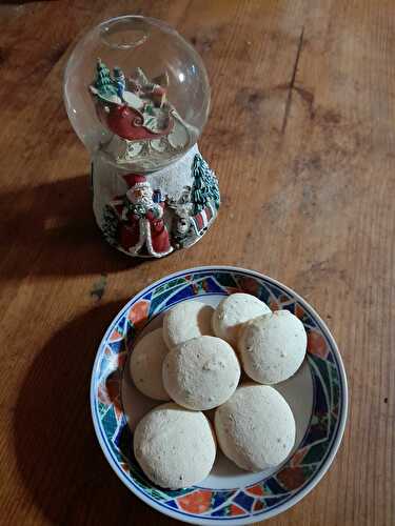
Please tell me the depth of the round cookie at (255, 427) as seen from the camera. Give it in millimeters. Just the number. 402
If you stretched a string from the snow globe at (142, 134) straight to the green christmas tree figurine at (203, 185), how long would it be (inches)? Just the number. 2.1
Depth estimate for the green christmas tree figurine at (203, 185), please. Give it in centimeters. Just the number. 46.6
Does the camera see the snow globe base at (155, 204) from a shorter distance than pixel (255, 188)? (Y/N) Y.
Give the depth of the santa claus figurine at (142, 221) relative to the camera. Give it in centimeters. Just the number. 45.4
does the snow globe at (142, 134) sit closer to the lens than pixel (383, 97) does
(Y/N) Y.
